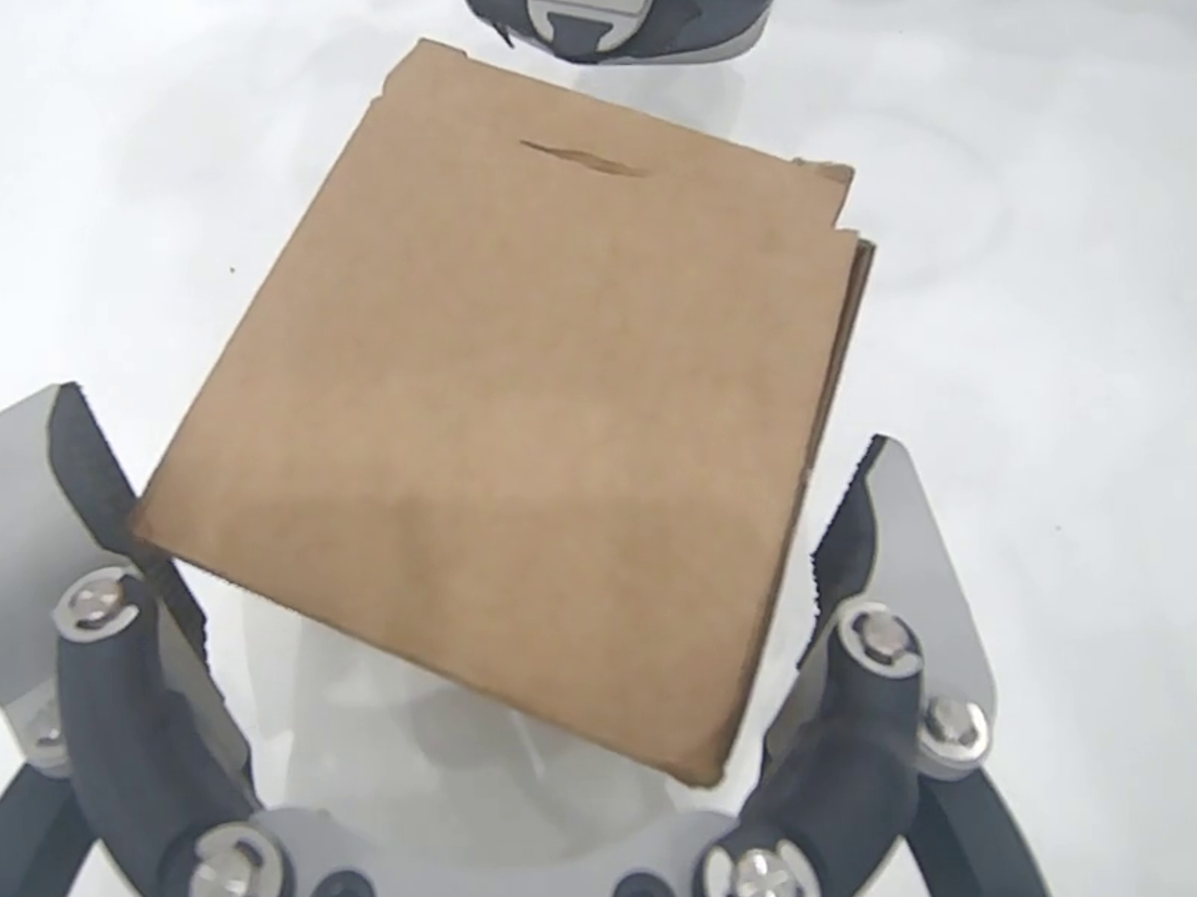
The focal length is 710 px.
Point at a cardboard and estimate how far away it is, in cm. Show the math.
Pixel: (509, 421)
Edge pixels: (277, 262), (801, 491)
Apparent size = sqrt((801 - 277)**2 + (491 - 262)**2) = 572 px
True size ~ 8.4 cm
Depth = focal length * true size / apparent size = 710 * 8.4 / 572 = 10.4 cm
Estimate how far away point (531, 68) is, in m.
0.225
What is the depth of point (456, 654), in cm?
8.8
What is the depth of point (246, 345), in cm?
10.5
